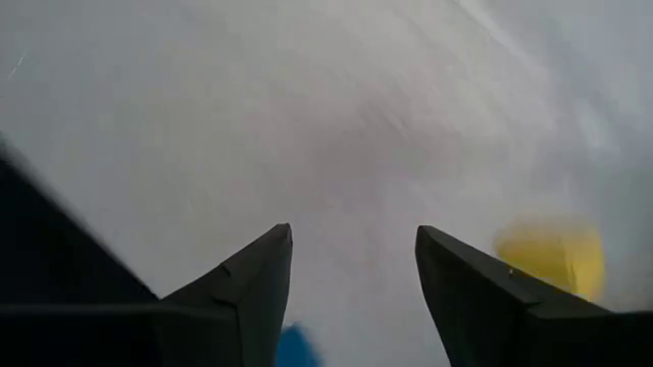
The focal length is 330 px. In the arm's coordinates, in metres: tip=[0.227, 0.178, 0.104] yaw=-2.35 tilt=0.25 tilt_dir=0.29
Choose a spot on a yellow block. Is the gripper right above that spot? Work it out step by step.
Yellow block: at (551, 255)
Where the gripper would land: (380, 174)
Offset right in the image ~ 0.106 m
Offset up in the image ~ -0.048 m
Image right, in the arm's axes = (cos(yaw), sin(yaw)) = (cos(-2.35), sin(-2.35)) = (-0.703, -0.711)
Image up, in the arm's axes = (-sin(yaw), cos(yaw)) = (0.711, -0.703)
Move = offset right * image right + offset up * image up = 0.106 * (-0.703, -0.711) + (-0.048) * (0.711, -0.703) = (-0.109, -0.042) m
Target = tip + move = (0.227, 0.178) + (-0.109, -0.042) = (0.118, 0.136) m
Distance to move = sqrt((-0.109)**2 + (-0.042)**2) = 0.117 m
Lined up (within 0.02 m)? 0.117 >= 0.02, so no
